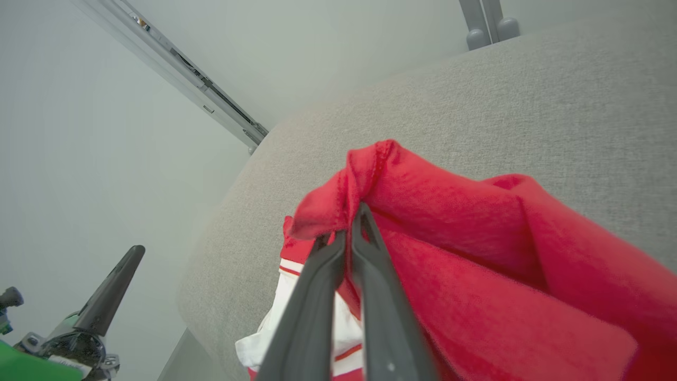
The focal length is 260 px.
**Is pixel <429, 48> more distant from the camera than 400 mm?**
yes

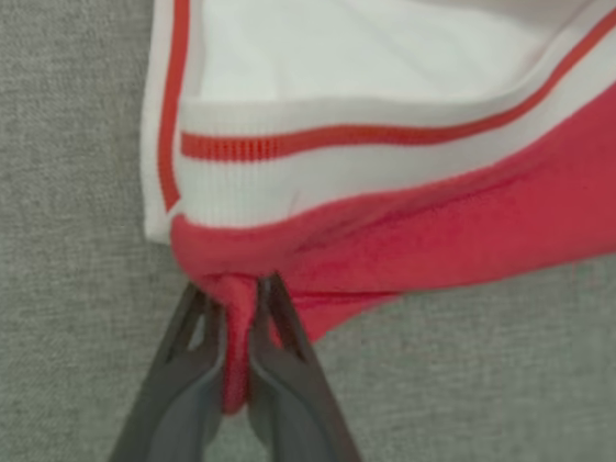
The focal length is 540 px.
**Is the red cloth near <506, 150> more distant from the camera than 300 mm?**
no

